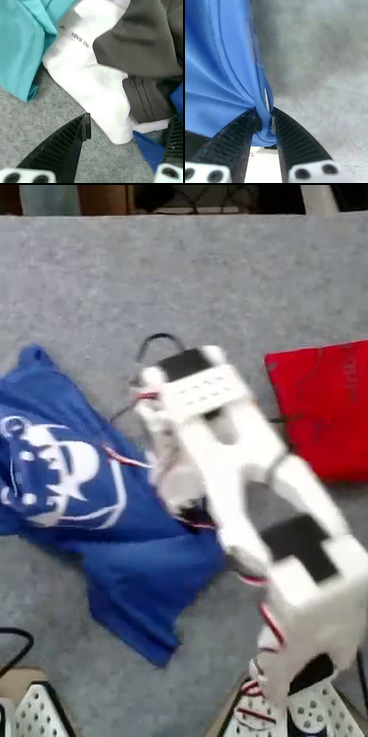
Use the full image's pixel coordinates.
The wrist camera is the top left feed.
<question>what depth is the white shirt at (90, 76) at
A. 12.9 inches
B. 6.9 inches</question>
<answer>B</answer>
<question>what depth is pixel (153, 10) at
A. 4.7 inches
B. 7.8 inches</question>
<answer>A</answer>
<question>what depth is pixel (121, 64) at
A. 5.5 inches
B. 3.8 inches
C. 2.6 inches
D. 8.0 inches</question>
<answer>A</answer>
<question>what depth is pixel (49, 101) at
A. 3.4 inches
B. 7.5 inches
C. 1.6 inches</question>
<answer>B</answer>
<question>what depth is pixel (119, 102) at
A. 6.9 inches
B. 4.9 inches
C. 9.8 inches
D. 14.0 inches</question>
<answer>A</answer>
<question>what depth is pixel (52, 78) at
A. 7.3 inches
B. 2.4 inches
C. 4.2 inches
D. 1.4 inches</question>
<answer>A</answer>
